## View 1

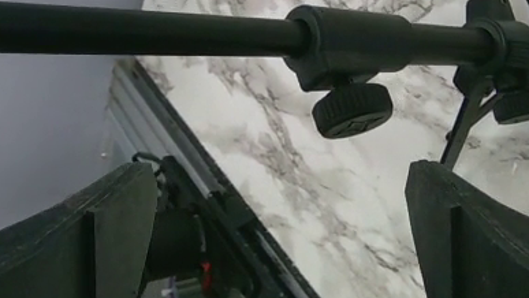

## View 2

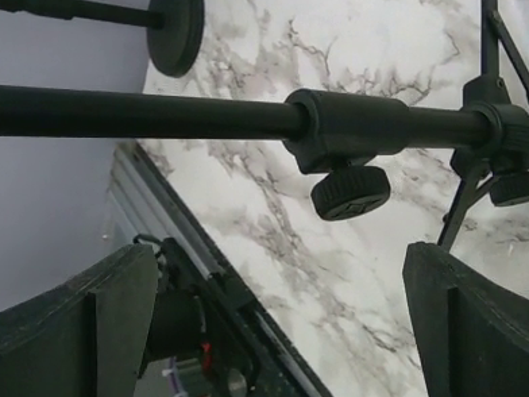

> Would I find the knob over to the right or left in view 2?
right
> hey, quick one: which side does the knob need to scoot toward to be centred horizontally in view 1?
left
